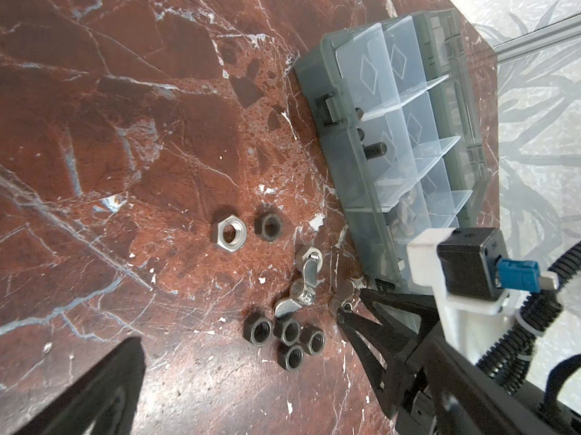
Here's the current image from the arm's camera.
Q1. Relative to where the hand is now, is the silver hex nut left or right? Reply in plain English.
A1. I'd say left.

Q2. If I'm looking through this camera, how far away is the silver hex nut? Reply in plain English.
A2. It's 21.8 centimetres away.

